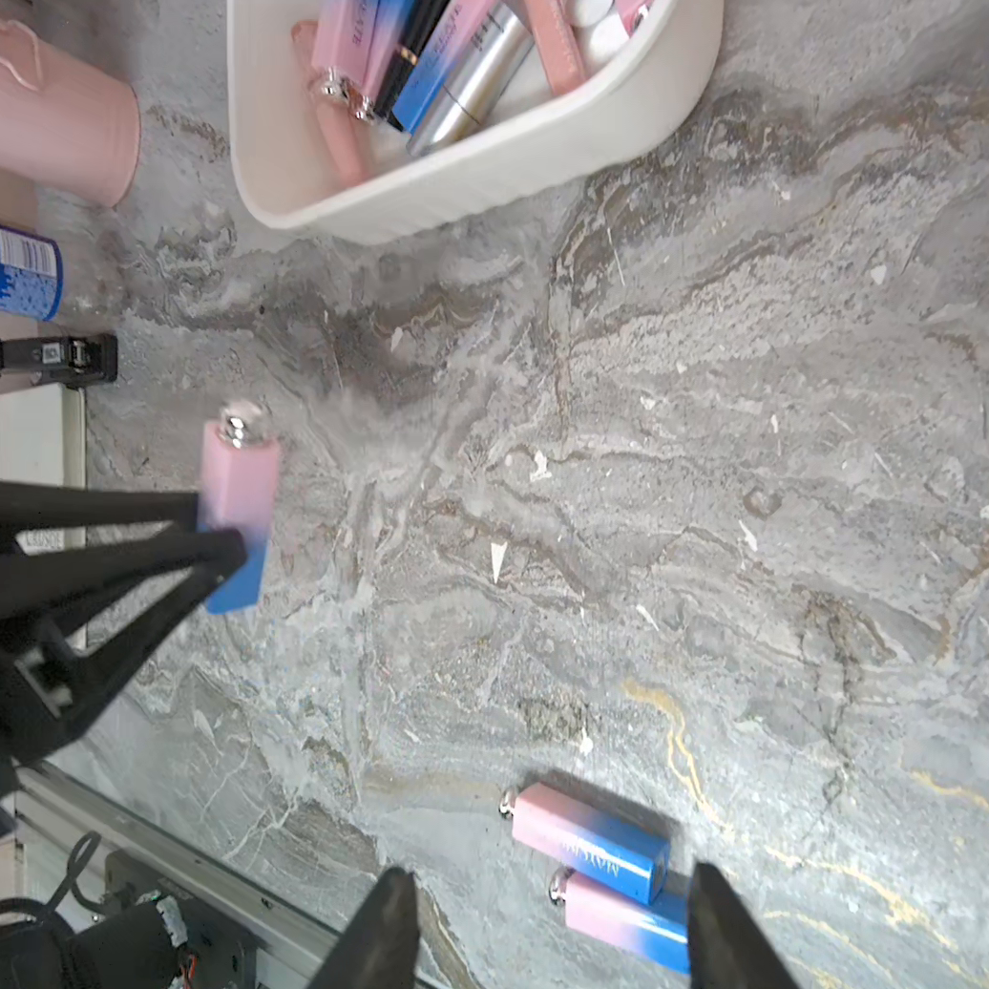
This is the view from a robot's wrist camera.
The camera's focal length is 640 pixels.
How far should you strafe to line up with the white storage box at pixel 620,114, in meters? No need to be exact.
right 0.02
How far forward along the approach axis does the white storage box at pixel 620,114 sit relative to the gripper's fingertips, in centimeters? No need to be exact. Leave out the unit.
21
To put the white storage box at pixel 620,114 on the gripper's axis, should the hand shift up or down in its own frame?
up
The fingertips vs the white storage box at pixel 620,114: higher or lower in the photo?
lower
